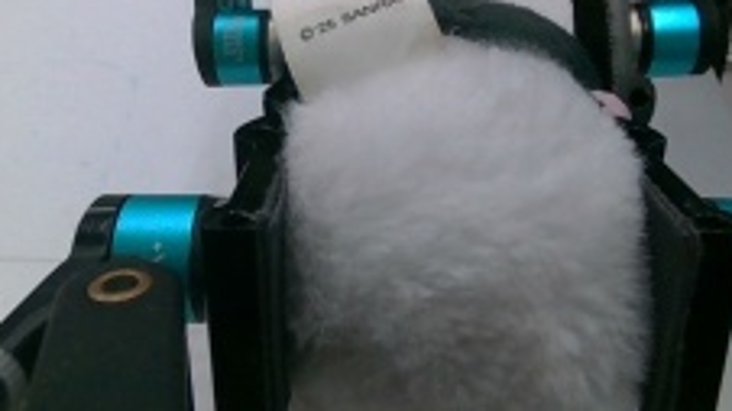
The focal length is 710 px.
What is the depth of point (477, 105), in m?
0.087
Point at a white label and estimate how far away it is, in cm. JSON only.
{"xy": [354, 24], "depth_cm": 9.9}
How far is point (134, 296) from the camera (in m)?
0.065
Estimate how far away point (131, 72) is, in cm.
38.4
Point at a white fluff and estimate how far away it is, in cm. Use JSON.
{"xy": [471, 302], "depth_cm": 7.6}
